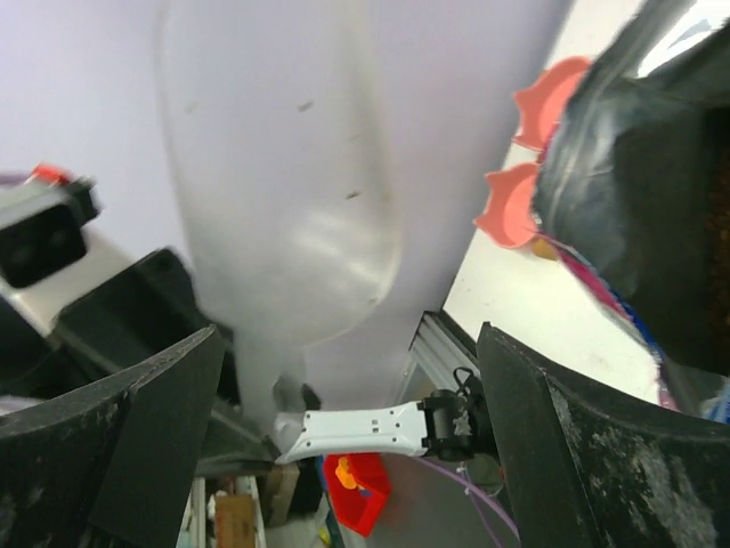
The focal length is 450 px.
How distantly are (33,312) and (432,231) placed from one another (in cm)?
68.5

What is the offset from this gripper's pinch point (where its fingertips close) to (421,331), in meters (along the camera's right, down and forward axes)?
(0.113, 0.092, 0.755)

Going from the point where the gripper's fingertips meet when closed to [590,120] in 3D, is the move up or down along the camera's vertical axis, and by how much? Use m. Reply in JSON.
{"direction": "up", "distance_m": 0.107}

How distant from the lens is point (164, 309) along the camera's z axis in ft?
0.78

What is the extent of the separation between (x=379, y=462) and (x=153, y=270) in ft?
2.75

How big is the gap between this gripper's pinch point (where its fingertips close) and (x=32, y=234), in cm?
16.7

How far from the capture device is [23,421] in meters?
0.07

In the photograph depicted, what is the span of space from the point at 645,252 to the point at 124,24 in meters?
0.63

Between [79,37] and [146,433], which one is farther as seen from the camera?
[79,37]

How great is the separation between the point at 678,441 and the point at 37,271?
10.24 inches

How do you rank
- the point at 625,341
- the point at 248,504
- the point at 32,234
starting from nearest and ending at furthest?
the point at 32,234 < the point at 625,341 < the point at 248,504

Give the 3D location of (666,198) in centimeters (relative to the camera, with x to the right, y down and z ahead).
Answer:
(20.0, -5.2, 29.7)

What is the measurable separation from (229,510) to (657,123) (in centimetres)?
248.3

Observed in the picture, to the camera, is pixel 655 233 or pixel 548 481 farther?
pixel 655 233

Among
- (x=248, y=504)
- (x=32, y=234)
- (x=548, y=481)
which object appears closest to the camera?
(x=548, y=481)

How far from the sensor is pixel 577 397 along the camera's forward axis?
0.281 feet

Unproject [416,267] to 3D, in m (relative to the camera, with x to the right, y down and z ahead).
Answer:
(0.092, -0.016, 0.851)

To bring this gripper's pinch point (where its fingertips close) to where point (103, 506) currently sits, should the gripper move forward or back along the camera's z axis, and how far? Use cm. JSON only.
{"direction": "back", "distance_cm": 6.8}

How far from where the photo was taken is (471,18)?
2.282ft

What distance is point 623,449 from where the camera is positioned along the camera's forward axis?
64 mm

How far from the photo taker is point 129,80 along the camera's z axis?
1.891 ft

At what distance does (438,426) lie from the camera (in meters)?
0.58

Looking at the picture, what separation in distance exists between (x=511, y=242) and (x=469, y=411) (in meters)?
0.26

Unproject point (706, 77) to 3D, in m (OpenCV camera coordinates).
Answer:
(0.186, -0.109, 0.243)

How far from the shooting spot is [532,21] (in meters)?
0.73

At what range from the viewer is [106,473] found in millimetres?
82

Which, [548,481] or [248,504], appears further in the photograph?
[248,504]
